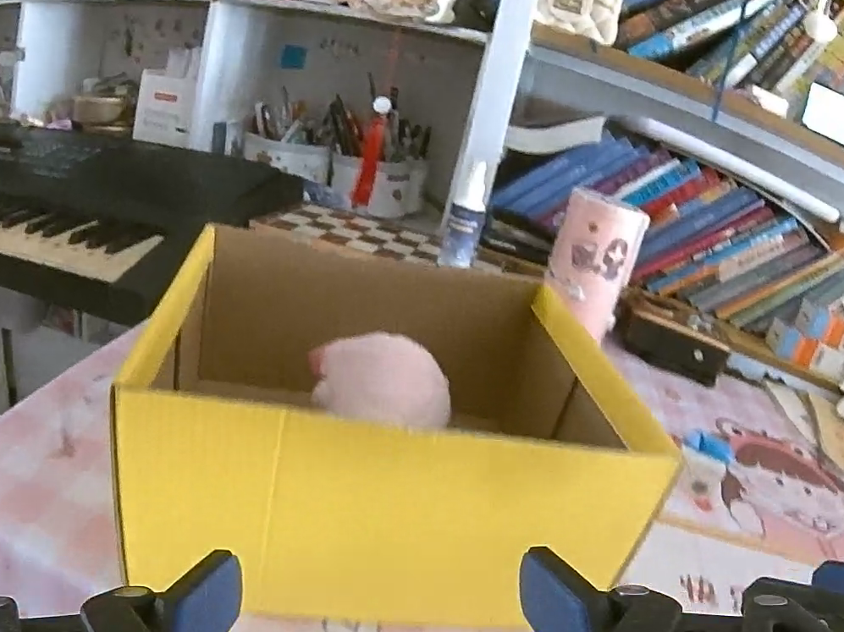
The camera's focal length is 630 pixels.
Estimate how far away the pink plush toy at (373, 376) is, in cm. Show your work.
Physical span ≈ 8.3 cm
Opposite edges: (310, 367), (448, 388)
Span in pixels = √((448 − 310)² + (388 − 367)²) = 140 px
Distance = focal length × physical span ÷ span in pixels = 630 × 8.3 ÷ 140 = 37.4 cm
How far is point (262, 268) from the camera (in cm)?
40.6
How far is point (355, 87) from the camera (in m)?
0.94
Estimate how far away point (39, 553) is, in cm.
27.9
